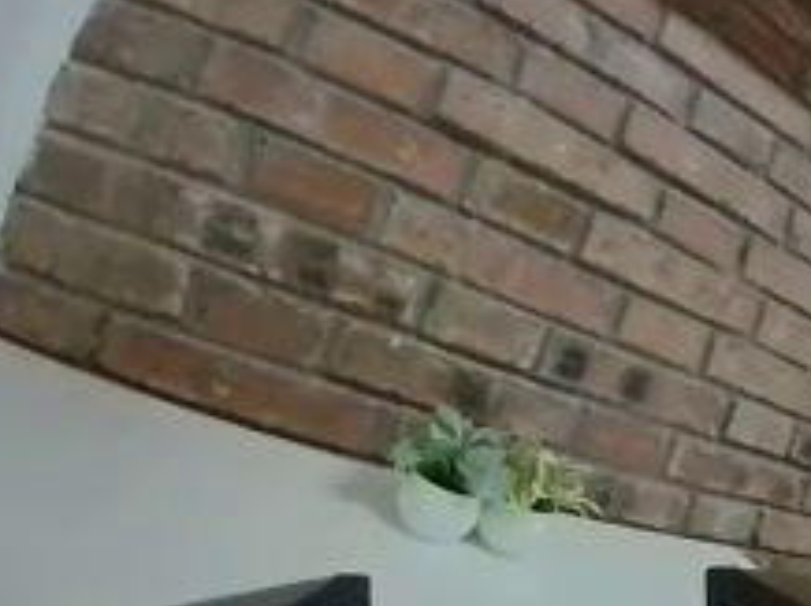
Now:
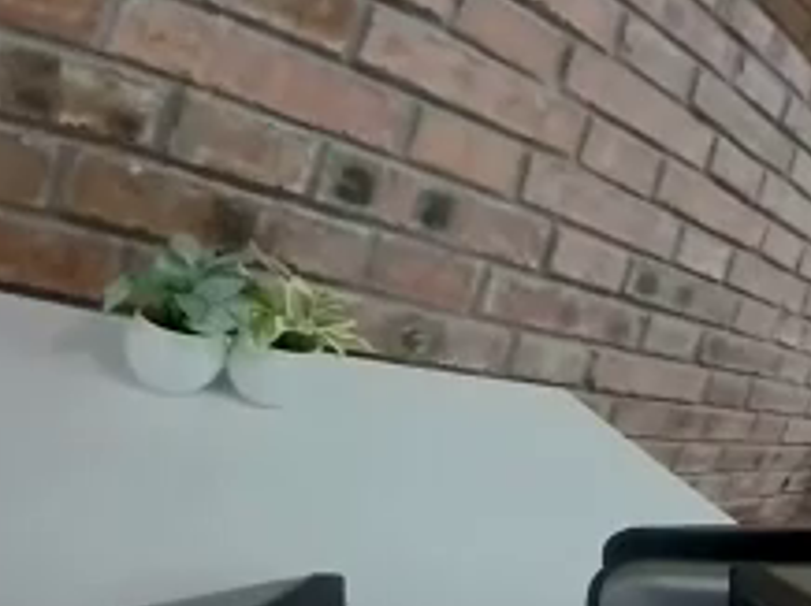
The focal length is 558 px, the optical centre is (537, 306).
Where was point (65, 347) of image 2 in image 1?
[339, 494]
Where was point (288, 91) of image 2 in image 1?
[523, 283]
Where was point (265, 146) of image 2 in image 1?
[502, 329]
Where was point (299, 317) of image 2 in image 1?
[549, 484]
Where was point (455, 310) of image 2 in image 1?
[645, 473]
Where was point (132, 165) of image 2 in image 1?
[392, 339]
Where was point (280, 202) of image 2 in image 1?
[510, 376]
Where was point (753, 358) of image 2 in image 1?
out of view
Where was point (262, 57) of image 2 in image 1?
[503, 254]
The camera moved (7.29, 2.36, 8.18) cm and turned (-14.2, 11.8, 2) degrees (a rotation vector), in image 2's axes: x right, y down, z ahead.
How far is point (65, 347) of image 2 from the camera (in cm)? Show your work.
In image 1: (339, 494)
Lens distortion: too large to triangulate
Estimated depth ≈ 29.3 cm
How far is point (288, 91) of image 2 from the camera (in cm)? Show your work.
In image 1: (523, 283)
Lens distortion: too large to triangulate
Estimated depth ≈ 39.3 cm
